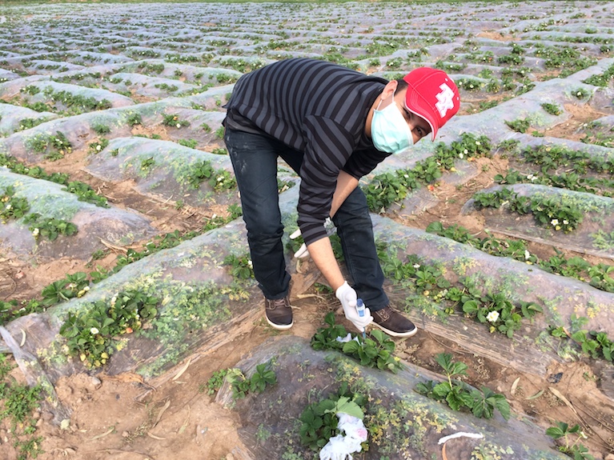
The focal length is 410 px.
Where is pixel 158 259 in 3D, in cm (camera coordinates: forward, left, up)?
(416, 151, -30)

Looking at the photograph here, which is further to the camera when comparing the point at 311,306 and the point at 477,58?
the point at 477,58

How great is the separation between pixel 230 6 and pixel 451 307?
3802 centimetres

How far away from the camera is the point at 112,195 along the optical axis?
6570 mm

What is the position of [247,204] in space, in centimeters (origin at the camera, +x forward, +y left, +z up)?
(308, 44, 19)

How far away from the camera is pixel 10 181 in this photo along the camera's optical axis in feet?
19.9

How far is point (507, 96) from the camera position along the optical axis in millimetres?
9898

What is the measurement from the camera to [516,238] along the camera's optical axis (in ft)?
16.8

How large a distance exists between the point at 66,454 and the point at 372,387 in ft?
7.08

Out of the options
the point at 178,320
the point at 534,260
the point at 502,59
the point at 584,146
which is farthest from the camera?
the point at 502,59

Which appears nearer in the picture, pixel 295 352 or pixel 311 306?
pixel 295 352

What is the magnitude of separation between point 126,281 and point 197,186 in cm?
256

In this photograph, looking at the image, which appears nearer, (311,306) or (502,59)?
(311,306)

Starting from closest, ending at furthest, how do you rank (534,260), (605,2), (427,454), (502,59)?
(427,454) → (534,260) → (502,59) → (605,2)

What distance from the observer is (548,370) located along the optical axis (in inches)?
131

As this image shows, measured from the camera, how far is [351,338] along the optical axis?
3371mm

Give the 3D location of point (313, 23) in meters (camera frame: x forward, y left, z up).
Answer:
(22.42, -0.35, 11.27)

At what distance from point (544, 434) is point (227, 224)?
3589 mm

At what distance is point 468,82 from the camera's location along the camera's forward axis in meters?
10.5

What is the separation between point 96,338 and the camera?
339cm

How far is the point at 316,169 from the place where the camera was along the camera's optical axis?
242 centimetres

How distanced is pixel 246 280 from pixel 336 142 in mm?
2208

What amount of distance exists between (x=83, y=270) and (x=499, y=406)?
4462 millimetres
